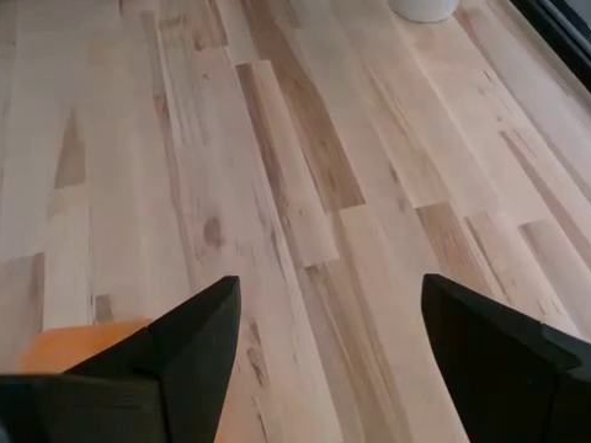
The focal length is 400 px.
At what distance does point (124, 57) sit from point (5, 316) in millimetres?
322

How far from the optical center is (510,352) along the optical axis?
2.67 inches

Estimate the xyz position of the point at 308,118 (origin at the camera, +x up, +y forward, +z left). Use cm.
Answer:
(11.4, 44.4, -1.5)

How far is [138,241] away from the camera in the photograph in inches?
14.60

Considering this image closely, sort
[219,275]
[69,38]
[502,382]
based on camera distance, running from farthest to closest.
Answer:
[69,38] > [219,275] > [502,382]

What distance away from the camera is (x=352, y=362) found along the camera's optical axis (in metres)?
0.321

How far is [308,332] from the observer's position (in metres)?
0.332

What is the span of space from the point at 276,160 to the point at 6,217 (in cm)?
26.5

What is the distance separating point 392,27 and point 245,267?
1.238 ft

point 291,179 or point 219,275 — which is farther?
point 291,179

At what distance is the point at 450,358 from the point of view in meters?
0.089

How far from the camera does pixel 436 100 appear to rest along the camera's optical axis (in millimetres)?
460

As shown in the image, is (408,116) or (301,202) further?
(408,116)

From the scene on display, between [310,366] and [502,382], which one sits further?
[310,366]

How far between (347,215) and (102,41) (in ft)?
1.266

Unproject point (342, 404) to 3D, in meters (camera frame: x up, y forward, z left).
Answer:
(-0.141, 0.306, -0.037)

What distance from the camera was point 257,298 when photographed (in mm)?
346

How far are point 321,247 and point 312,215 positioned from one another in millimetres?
35

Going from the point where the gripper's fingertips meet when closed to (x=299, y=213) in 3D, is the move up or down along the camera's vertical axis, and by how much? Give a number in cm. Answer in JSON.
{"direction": "up", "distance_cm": 2.6}

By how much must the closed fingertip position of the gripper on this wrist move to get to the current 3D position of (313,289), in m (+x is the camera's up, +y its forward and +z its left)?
(-0.041, 0.241, -0.004)

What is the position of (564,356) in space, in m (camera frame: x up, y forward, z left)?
(-0.021, 0.062, -0.042)

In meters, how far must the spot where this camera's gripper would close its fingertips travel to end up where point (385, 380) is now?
0.240

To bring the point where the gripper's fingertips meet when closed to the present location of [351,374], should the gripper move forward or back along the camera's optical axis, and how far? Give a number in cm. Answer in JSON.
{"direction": "forward", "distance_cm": 20.8}

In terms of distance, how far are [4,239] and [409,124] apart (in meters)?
0.422

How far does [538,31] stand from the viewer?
20.44 inches

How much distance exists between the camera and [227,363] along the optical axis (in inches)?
3.59

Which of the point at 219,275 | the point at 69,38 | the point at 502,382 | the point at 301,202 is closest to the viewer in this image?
the point at 502,382
